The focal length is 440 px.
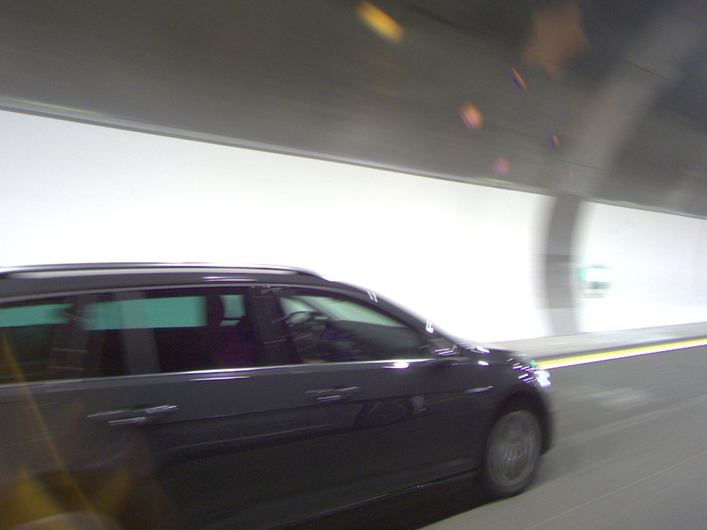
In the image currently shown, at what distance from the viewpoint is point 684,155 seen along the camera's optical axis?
11.6 metres

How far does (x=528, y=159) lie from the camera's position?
913 cm

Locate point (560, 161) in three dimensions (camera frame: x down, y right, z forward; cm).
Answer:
(-210, 440, 956)

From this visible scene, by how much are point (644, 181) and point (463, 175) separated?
6104mm

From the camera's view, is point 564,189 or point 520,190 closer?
point 520,190

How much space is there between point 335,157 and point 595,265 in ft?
25.6

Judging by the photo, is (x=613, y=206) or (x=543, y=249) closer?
(x=543, y=249)

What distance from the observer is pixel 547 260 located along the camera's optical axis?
1026 centimetres

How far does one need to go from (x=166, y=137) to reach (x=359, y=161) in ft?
9.69

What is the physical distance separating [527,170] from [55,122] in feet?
26.9

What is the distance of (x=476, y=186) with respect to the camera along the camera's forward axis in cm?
870

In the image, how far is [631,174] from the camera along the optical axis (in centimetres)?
1101

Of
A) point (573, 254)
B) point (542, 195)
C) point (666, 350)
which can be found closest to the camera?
point (666, 350)

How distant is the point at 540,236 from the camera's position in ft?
33.0

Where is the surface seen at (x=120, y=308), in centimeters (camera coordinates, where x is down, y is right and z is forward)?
(18, -99, 185)

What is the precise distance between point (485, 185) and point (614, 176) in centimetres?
416

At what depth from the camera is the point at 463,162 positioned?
27.3 ft

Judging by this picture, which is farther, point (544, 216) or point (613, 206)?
point (613, 206)

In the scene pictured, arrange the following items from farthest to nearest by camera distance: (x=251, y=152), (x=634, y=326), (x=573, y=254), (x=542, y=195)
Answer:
(x=634, y=326)
(x=573, y=254)
(x=542, y=195)
(x=251, y=152)

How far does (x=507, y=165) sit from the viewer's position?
352 inches

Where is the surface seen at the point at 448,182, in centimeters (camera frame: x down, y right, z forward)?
(-148, 177, 830)

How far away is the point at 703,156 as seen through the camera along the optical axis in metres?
12.1

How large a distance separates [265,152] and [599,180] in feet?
26.8
